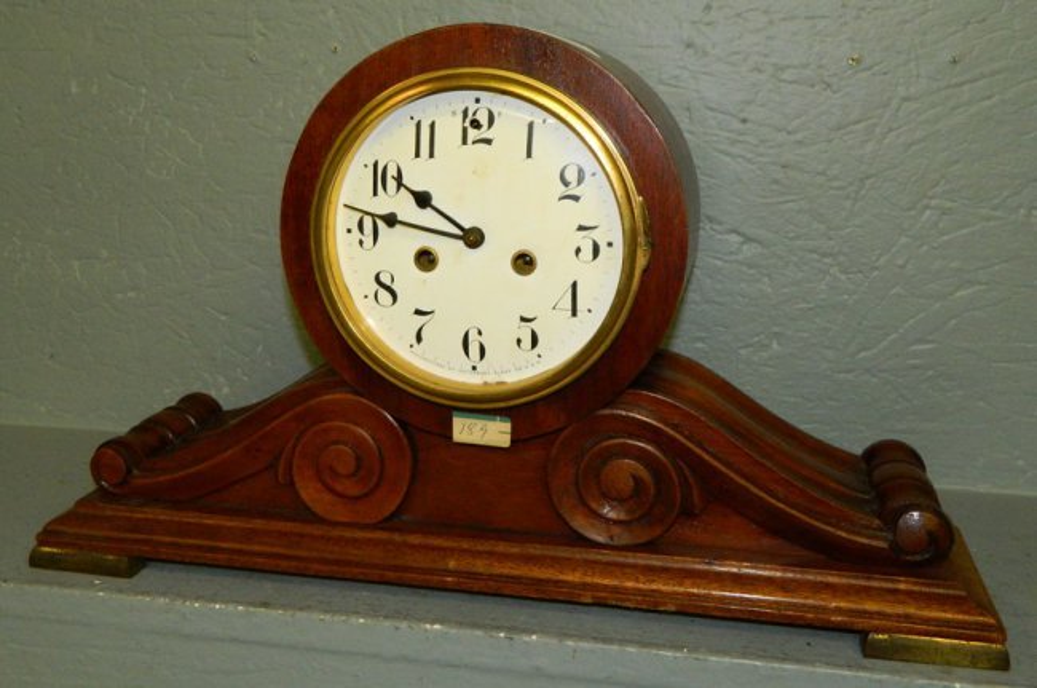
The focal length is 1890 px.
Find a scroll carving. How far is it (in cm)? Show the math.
Position in the image: (257, 442)
Edges: (94, 452), (410, 452)
Size in the image = 410 - 94 = 316 px
True size: about 15.7 cm
Depth = focal length * true size / size in the image = 1890 * 15.7 / 316 = 93.9 cm
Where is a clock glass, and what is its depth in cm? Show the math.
Position in the image: (476, 238)
Edges: (399, 85), (552, 388)
Size in the image = sqrt((552 - 399)^2 + (388 - 85)^2) = 339 px
True size: about 16.1 cm
Depth = focal length * true size / size in the image = 1890 * 16.1 / 339 = 89.8 cm
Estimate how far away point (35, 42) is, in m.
1.10
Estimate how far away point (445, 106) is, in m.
0.89
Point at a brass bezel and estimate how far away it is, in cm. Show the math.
Position in the image: (354, 316)
Edges: (421, 396), (527, 77)
Size in the image = sqrt((527 - 421)^2 + (396 - 77)^2) = 336 px
True size: about 15.9 cm
Depth = focal length * true size / size in the image = 1890 * 15.9 / 336 = 89.4 cm
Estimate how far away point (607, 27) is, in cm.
103.0
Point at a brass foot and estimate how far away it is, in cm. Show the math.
Position in the image: (937, 652)
Edges: (865, 644), (1007, 658)
Size in the image = sqrt((1007 - 865)^2 + (658 - 644)^2) = 143 px
True size: about 6.6 cm
Depth = focal length * true size / size in the image = 1890 * 6.6 / 143 = 87.2 cm
